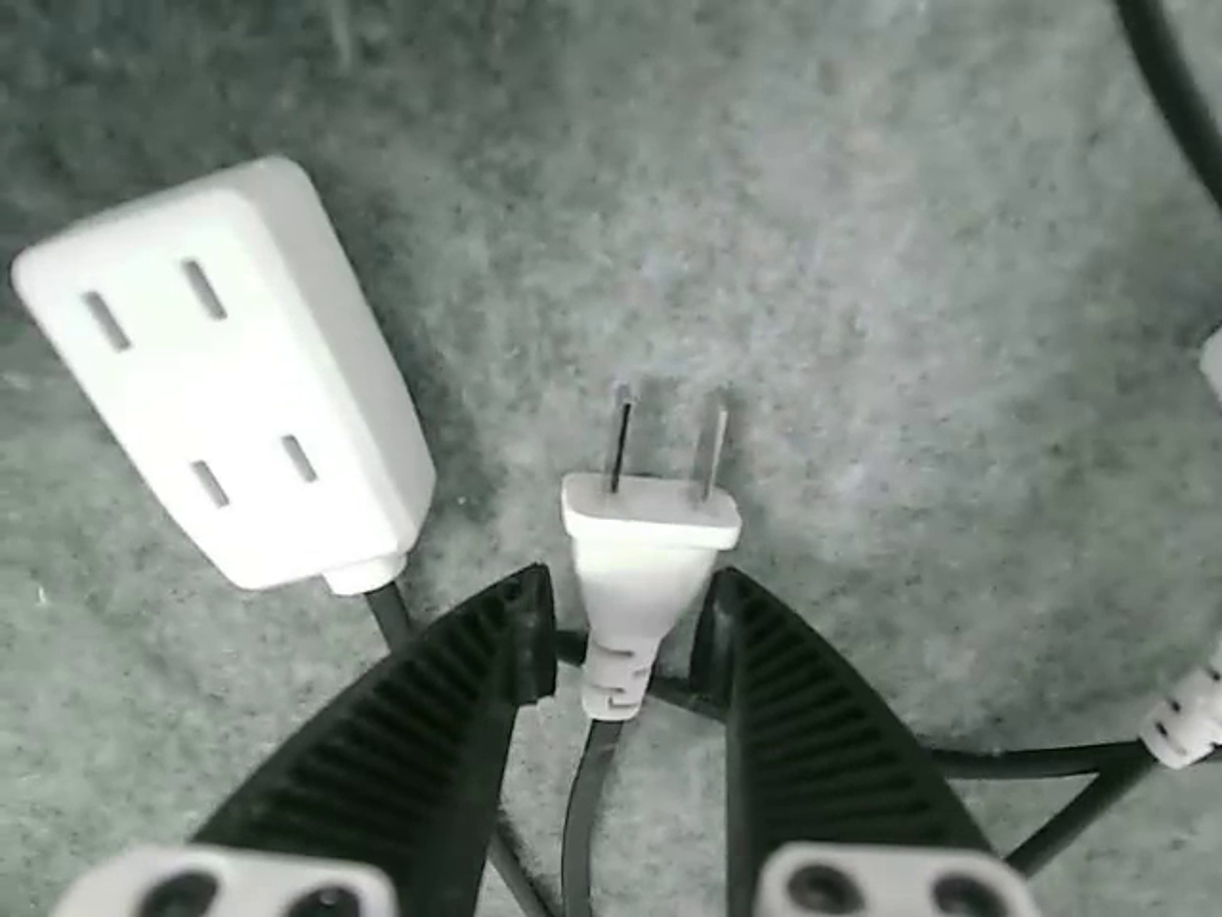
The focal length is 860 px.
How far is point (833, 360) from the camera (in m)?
0.116
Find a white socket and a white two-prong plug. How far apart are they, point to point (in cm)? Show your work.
White socket: at (231, 373), depth ≈ 9.8 cm
White two-prong plug: at (648, 537), depth ≈ 11.6 cm
Gap in the image plane ≈ 5.2 cm
Depth gap = 11.6 − 9.8 = 1.8 cm
Straight-line distance = √(gap in the image plane² + depth gap²) = √(5.2² + 1.8²) = 5.5 cm
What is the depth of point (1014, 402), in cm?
11.8
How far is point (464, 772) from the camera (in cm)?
9.2
